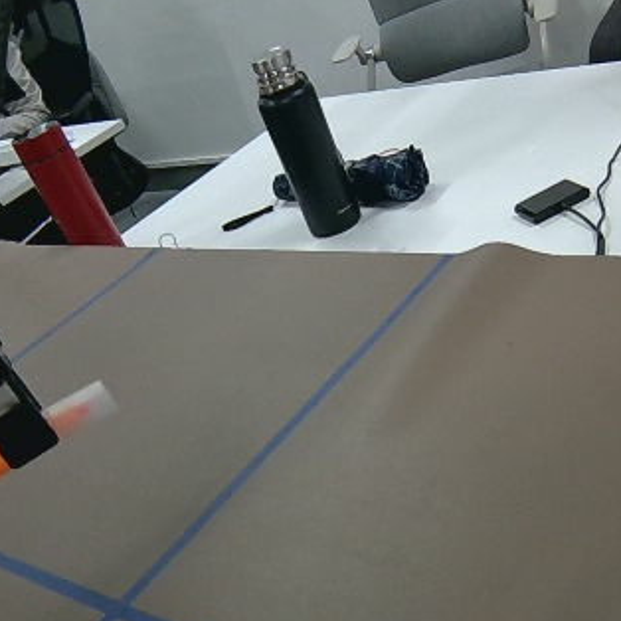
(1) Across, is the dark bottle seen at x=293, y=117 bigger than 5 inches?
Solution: No
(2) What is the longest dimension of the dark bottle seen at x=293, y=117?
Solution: About 22.4 centimeters
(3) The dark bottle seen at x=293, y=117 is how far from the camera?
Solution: About 107.1 centimeters
